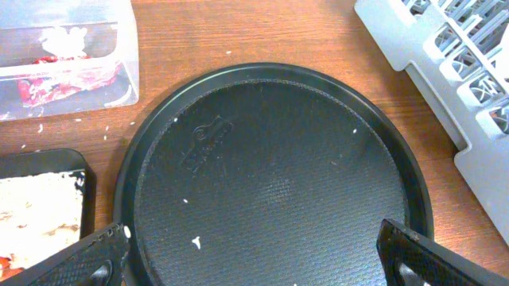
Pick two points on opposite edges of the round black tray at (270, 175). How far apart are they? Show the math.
Actual size ≈ 36.3 cm
Edges: (120, 174), (421, 174)
Apparent size = 421 - 120 = 301 px
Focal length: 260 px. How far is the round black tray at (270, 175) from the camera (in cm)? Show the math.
Distance = focal length * actual size / apparent size = 260 * 36.3 / 301 = 31.4 cm
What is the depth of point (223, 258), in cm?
27.8
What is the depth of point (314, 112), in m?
0.367
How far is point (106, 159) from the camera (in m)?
0.313
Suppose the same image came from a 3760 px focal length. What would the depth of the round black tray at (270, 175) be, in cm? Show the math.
Distance = focal length * actual size / apparent size = 3760 * 36.3 / 301 = 453.4 cm
